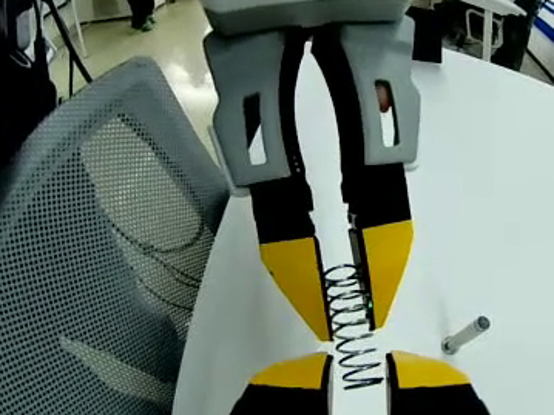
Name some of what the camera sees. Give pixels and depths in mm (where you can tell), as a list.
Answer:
- spring (351, 320)
- mesh chair (79, 238)
- thin dark pin (466, 335): 196 mm

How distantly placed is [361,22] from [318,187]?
9.43 inches

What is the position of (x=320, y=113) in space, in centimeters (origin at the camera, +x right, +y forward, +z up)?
(5.6, 42.9, 12.8)

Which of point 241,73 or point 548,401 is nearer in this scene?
point 241,73

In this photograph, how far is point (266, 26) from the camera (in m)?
0.11

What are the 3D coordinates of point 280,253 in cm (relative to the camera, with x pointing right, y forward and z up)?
(0.1, 12.1, -1.7)

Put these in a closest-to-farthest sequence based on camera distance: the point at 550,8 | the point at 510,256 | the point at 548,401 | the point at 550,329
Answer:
the point at 548,401 < the point at 550,329 < the point at 510,256 < the point at 550,8

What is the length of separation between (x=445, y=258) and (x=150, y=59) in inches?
12.95

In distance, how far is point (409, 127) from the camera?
0.11 meters

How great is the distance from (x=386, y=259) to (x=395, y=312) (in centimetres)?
16.1

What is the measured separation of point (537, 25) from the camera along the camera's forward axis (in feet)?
8.34

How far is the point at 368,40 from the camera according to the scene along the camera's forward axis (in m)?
0.11

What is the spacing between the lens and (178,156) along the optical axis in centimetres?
29.3

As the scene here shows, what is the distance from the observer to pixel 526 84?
56.1cm

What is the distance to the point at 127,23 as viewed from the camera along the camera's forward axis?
113.34 inches

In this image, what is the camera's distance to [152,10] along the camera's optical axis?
2617 millimetres

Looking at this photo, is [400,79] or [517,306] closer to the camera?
[400,79]

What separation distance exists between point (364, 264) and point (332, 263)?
0.550ft
